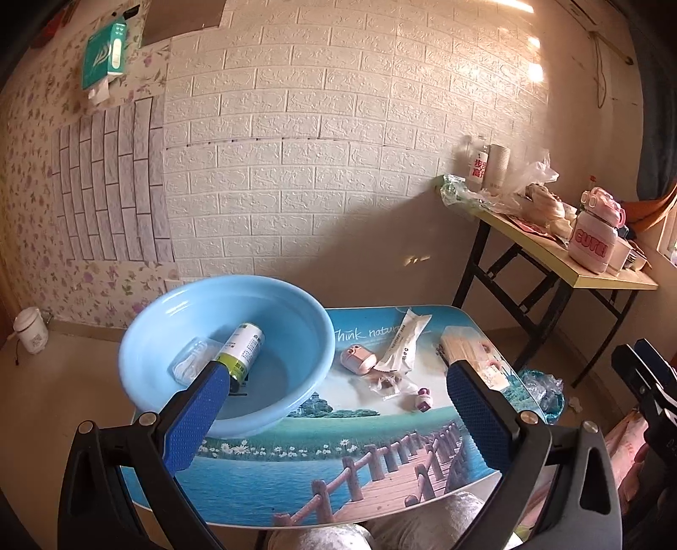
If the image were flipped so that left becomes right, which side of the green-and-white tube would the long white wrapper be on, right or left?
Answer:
left
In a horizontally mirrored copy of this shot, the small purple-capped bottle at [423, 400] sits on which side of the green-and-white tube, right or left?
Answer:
left
